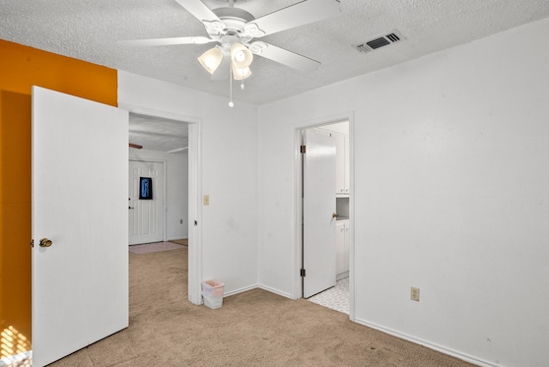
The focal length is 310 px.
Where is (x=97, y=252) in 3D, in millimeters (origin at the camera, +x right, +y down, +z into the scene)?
(-1478, 574, 2589)

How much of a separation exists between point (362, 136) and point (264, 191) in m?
1.49

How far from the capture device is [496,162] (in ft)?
7.45

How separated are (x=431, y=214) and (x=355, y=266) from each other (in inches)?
34.6

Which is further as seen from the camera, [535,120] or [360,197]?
[360,197]

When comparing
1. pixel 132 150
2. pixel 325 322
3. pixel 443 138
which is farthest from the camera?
pixel 132 150

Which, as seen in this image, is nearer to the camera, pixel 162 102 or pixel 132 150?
pixel 162 102

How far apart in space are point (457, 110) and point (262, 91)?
6.34 feet

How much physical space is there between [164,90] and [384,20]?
2.17m

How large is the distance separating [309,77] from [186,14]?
4.70 feet

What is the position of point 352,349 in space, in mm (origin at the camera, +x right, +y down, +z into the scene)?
(615, 1317, 2487)

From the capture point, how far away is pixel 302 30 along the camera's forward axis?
218 centimetres

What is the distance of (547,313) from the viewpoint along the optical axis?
6.76 ft

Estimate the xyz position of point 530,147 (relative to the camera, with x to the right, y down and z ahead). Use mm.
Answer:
(1711, -244, 2137)

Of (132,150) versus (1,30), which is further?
(132,150)

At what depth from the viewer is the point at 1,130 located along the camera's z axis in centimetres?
229

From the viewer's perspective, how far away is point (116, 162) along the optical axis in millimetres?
2750

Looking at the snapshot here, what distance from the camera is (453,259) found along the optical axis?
2.46m

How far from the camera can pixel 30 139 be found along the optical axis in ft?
7.93

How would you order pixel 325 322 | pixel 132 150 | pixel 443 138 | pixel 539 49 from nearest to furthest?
pixel 539 49
pixel 443 138
pixel 325 322
pixel 132 150

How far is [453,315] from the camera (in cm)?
244

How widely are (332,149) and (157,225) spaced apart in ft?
17.8

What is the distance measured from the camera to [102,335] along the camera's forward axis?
259 cm
